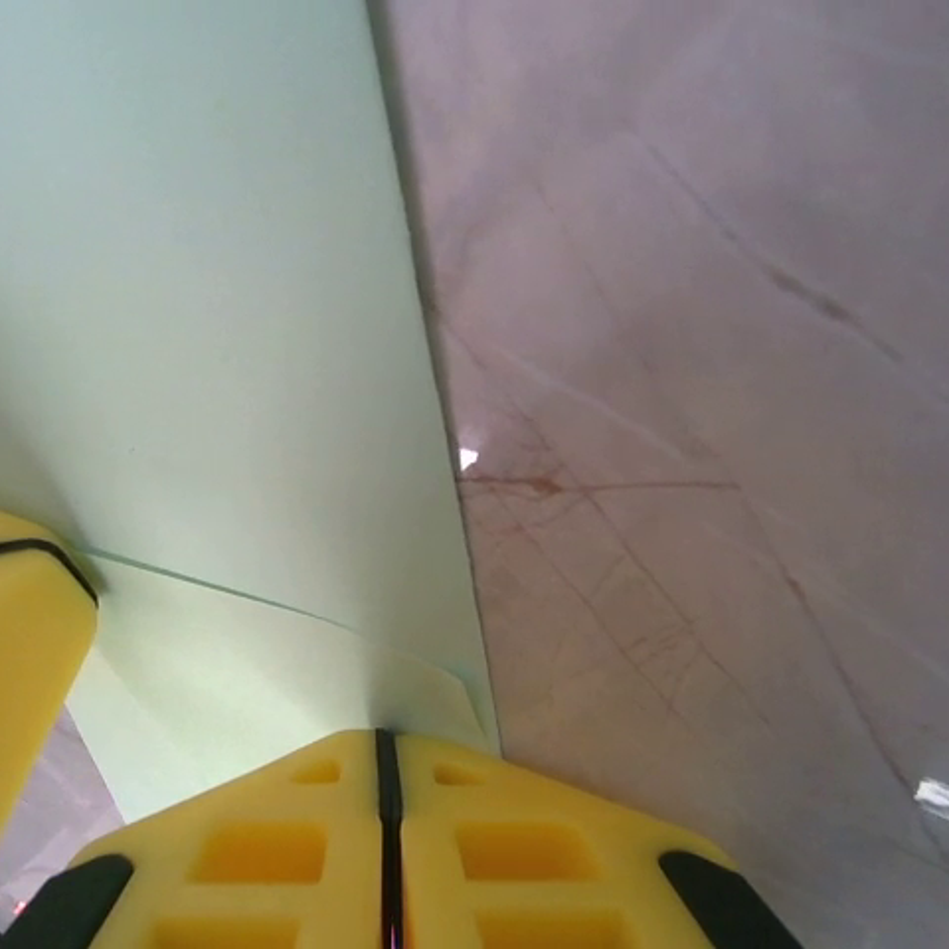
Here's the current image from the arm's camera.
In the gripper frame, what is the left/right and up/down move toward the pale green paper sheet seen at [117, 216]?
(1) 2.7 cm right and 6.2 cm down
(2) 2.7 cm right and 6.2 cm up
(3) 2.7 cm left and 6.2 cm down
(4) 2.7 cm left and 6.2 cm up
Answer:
(4) 2.7 cm left and 6.2 cm up
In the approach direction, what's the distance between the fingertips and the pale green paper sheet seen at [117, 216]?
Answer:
0.9 cm
